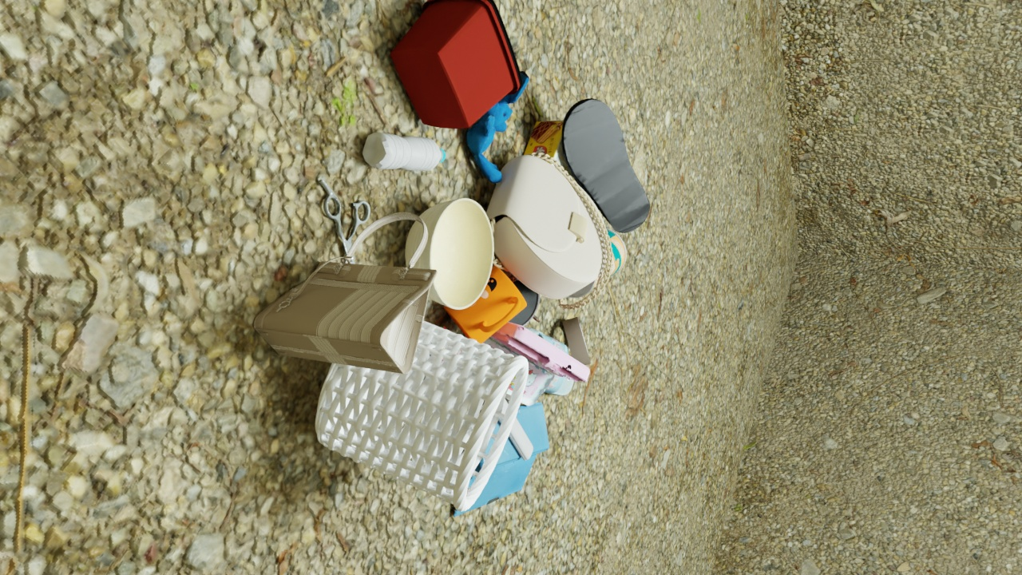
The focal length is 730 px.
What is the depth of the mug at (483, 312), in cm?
105.8
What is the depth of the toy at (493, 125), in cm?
108.1
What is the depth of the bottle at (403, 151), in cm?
94.5
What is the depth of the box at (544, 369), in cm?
116.6
